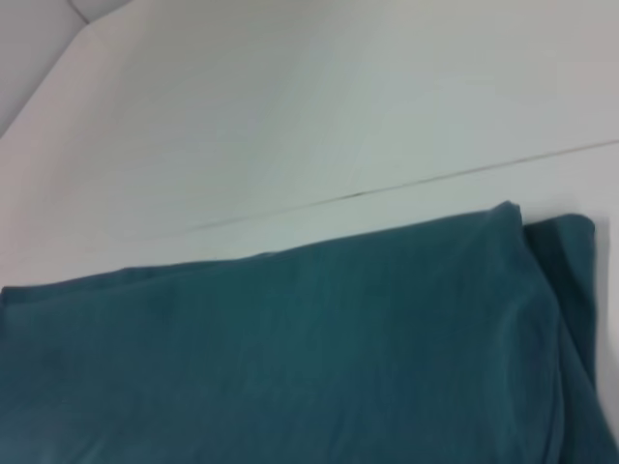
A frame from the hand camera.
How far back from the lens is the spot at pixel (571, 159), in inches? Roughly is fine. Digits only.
13
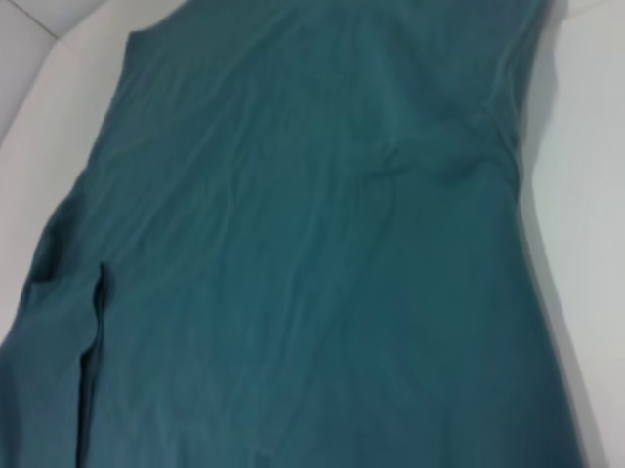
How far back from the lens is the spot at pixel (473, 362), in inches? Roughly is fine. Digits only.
10
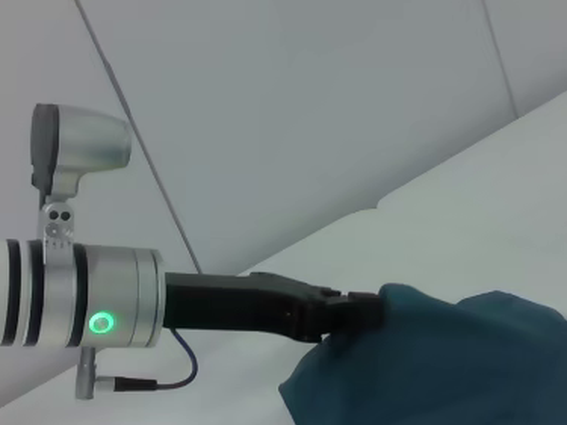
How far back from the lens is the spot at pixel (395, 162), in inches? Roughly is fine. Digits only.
38
